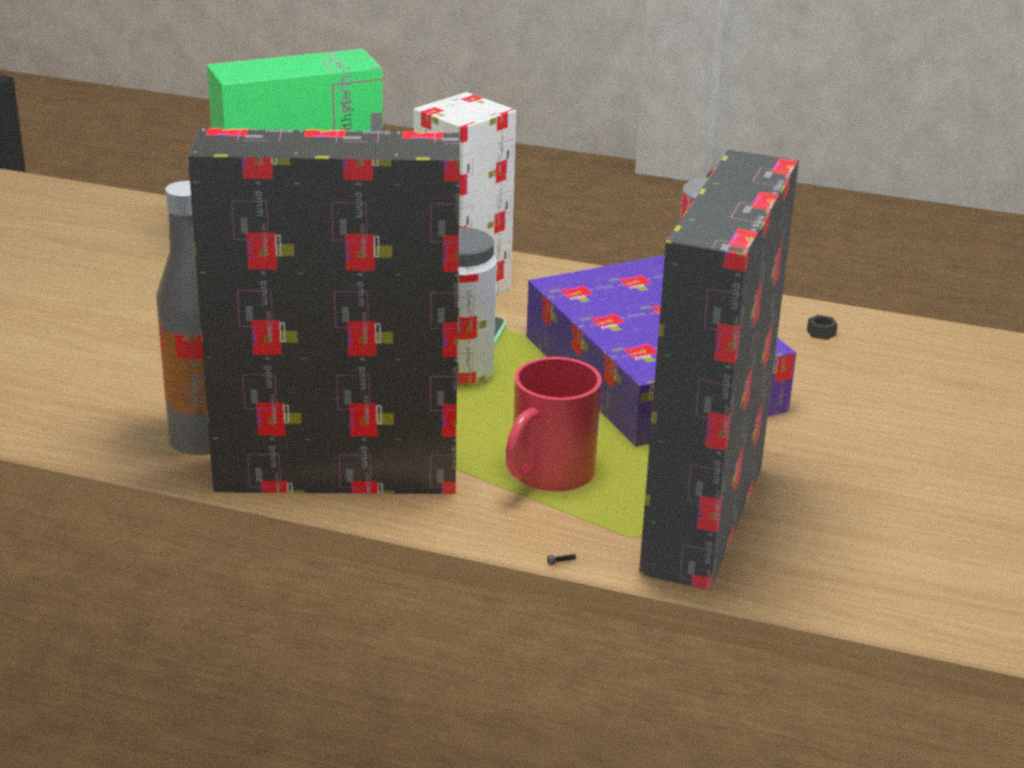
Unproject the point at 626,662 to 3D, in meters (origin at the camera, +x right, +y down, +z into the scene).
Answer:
(0.184, 0.448, 2.610)

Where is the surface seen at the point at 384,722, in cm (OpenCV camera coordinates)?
(-19.4, 51.5, 247.1)

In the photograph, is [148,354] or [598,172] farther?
[598,172]

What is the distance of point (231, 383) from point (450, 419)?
0.17m

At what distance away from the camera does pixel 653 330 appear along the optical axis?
146.2 cm

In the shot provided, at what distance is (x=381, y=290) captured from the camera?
124.0 centimetres

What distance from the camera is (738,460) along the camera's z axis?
124.1cm

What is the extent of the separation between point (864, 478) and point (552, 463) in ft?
0.88

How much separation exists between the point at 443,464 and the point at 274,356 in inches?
6.49

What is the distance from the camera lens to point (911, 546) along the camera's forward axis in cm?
128.8

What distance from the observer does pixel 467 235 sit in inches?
57.08

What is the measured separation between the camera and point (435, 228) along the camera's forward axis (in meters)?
1.22

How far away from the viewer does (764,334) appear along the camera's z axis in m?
1.25

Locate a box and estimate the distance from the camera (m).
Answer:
[328,308], 1.246 m

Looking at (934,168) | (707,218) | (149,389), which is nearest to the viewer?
(707,218)

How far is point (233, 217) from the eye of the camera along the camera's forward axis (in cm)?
120.7

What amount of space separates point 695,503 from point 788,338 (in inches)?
17.26

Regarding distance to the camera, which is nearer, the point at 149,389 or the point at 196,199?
the point at 196,199
